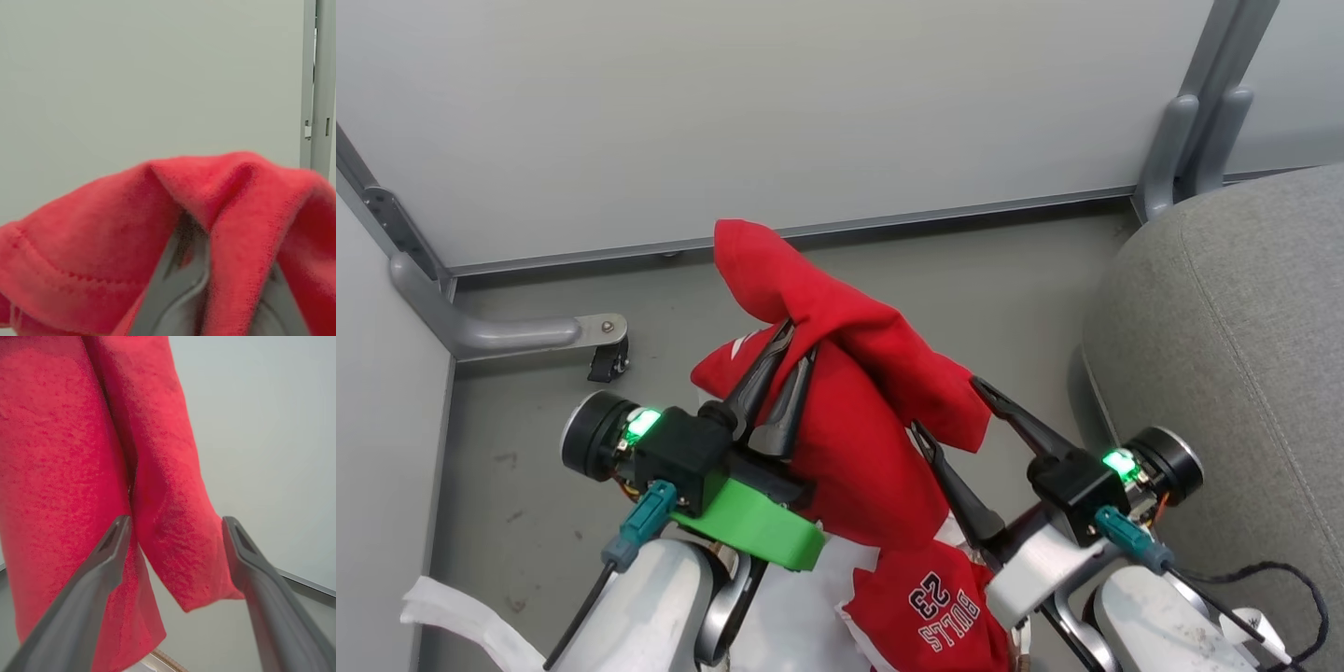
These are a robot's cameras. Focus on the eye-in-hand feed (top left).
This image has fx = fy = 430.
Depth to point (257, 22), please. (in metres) Roughly 0.654 metres
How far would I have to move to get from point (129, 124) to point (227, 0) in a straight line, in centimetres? Roughly 22.9 centimetres
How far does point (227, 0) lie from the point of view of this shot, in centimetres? Roughly 61.7 centimetres
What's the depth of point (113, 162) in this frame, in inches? Roughly 23.3 inches
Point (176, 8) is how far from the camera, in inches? Roughly 22.9 inches
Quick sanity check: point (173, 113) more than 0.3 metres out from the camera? Yes
